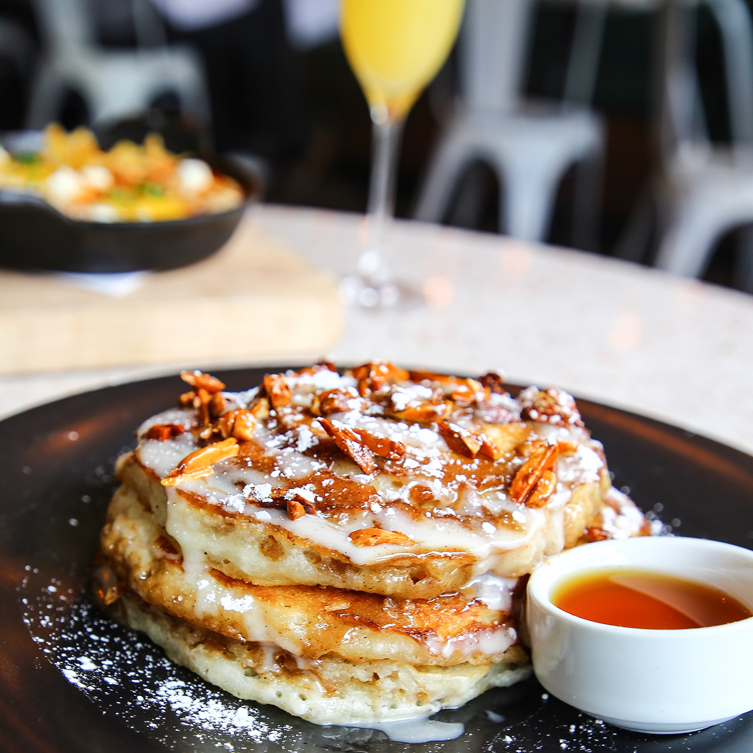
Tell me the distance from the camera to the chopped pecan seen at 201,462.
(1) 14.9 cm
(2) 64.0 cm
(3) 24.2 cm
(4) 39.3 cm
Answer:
(4)
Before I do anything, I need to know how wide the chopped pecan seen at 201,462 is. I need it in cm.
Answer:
0.8 cm.
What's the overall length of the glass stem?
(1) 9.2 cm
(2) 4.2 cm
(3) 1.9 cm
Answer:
(1)
